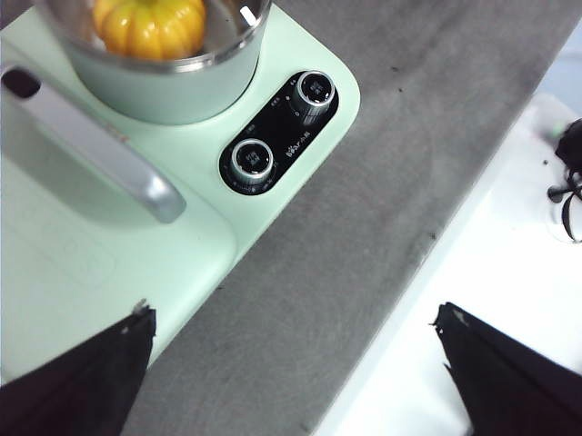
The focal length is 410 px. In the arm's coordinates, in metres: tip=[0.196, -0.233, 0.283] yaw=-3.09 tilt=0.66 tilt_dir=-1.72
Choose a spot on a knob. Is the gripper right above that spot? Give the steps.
Knob: pixel (251, 159)
Spot straight below the gripper: (254, 331)
Error right in the picture ≈ -0.010 m
Error up in the picture ≈ 0.131 m
Picture right, in the arm's axes = (cos(yaw), sin(yaw)) = (cos(-3.09), sin(-3.09)) = (-0.999, -0.052)
Picture up, in the arm's axes = (-sin(yaw), cos(yaw)) = (0.052, -0.999)
Move = error right · picture right + error up · picture up = -0.010 · (-0.999, -0.052) + 0.131 · (0.052, -0.999) = (0.017, -0.130) m
Goal = tip + move = (0.196, -0.233) + (0.017, -0.130) = (0.213, -0.363) m
Length of the move = √(0.017² + (-0.130)²) = 0.131 m
Lined up (within 0.02 m)? 0.131 ≥ 0.02, so no
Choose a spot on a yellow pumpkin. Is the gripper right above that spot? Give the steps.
Yellow pumpkin: pixel (146, 29)
Spot straight below the gripper: (254, 331)
Error right in the picture ≈ -0.086 m
Error up in the picture ≈ 0.198 m
Picture right, in the arm's axes = (cos(yaw), sin(yaw)) = (cos(-3.09), sin(-3.09)) = (-0.999, -0.052)
Picture up, in the arm's axes = (-sin(yaw), cos(yaw)) = (0.052, -0.999)
Move = error right · picture right + error up · picture up = -0.086 · (-0.999, -0.052) + 0.198 · (0.052, -0.999) = (0.096, -0.193) m
Goal = tip + move = (0.196, -0.233) + (0.096, -0.193) = (0.292, -0.426) m
Length of the move = √(0.096² + (-0.193)²) = 0.216 m
Lined up (within 0.02 m)? 0.216 ≥ 0.02, so no
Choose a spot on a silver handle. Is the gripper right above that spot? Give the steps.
Silver handle: pixel (89, 140)
Spot straight below the gripper: (254, 331)
Error right in the picture ≈ -0.110 m
Error up in the picture ≈ 0.111 m
Picture right, in the arm's axes = (cos(yaw), sin(yaw)) = (cos(-3.09), sin(-3.09)) = (-0.999, -0.052)
Picture up, in the arm's axes = (-sin(yaw), cos(yaw)) = (0.052, -0.999)
Move = error right · picture right + error up · picture up = -0.110 · (-0.999, -0.052) + 0.111 · (0.052, -0.999) = (0.116, -0.105) m
Goal = tip + move = (0.196, -0.233) + (0.116, -0.105) = (0.312, -0.338) m
Length of the move = √(0.116² + (-0.105)²) = 0.156 m
Lined up (within 0.02 m)? 0.156 ≥ 0.02, so no
